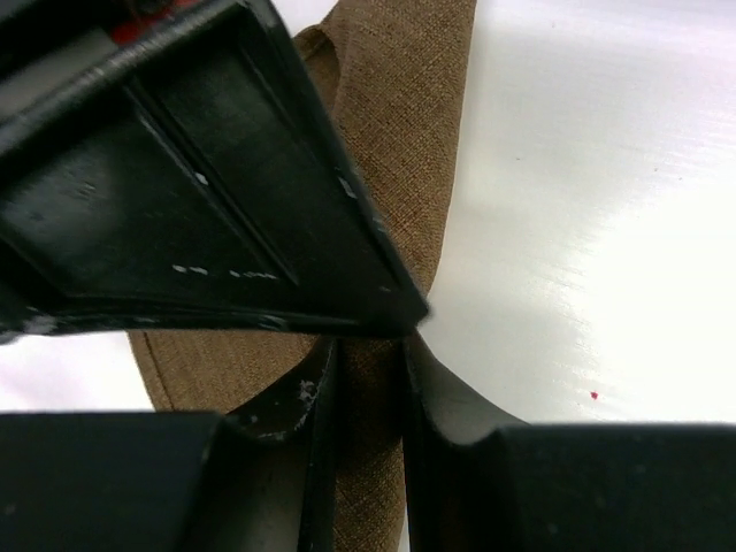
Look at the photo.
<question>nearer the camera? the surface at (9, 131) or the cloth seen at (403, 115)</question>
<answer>Going with the surface at (9, 131).</answer>
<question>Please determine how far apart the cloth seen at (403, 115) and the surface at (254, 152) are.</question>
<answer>About 0.06m.</answer>
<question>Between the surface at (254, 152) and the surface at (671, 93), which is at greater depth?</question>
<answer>That's the surface at (671, 93).</answer>
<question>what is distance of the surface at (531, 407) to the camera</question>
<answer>Close to 0.14m.</answer>
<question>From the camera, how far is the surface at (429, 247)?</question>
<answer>Its depth is about 0.15m.</answer>
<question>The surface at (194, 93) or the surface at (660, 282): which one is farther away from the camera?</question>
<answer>The surface at (660, 282) is further away.</answer>
